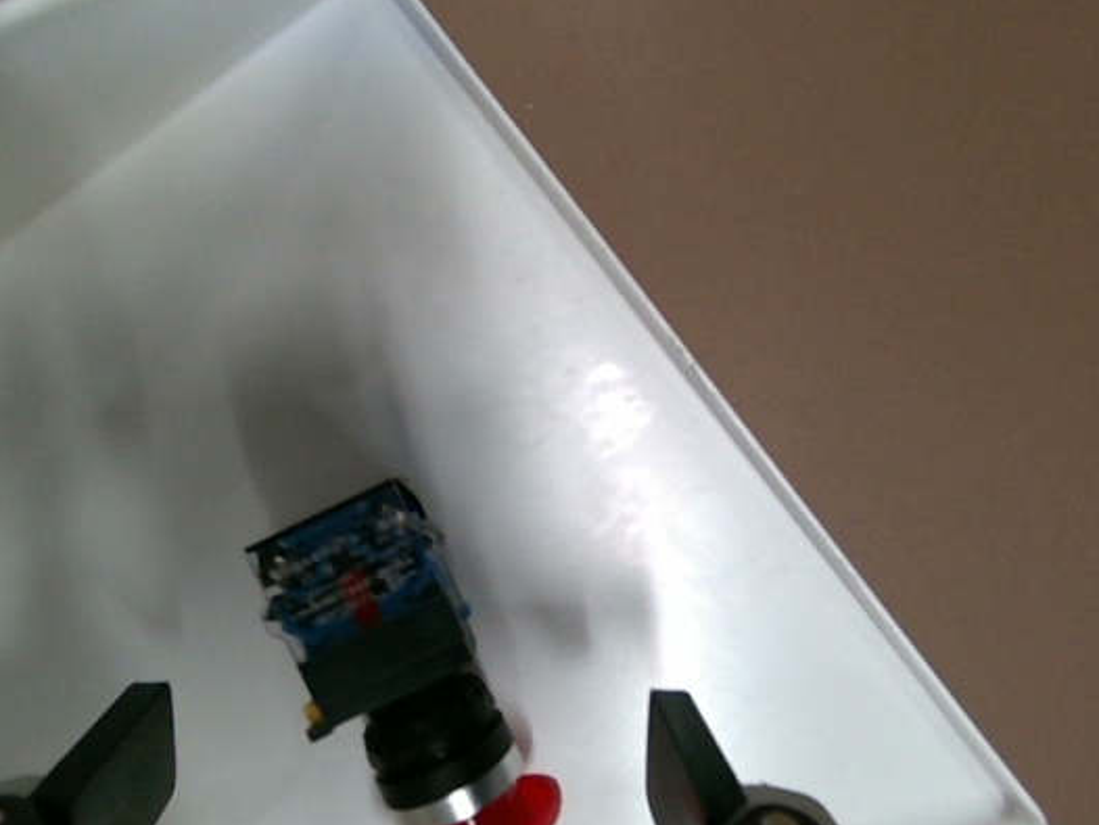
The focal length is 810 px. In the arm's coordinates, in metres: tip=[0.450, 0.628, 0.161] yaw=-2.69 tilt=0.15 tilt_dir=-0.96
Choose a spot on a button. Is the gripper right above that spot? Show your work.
Button: at (389, 669)
Where the gripper would land: (417, 708)
Offset right in the picture ≈ -0.006 m
Offset up in the picture ≈ 0.008 m
Picture right, in the arm's axes = (cos(yaw), sin(yaw)) = (cos(-2.69), sin(-2.69)) = (-0.900, -0.436)
Picture up, in the arm's axes = (-sin(yaw), cos(yaw)) = (0.436, -0.900)
Move = offset right × picture right + offset up × picture up = -0.006 × (-0.900, -0.436) + 0.008 × (0.436, -0.900) = (0.009, -0.005) m
Goal = tip + move = (0.450, 0.628) + (0.009, -0.005) = (0.459, 0.623) m
Distance to move = √(0.009² + (-0.005)²) = 0.010 m
Lined up (within 0.02 m)? 0.010 < 0.02, so yes
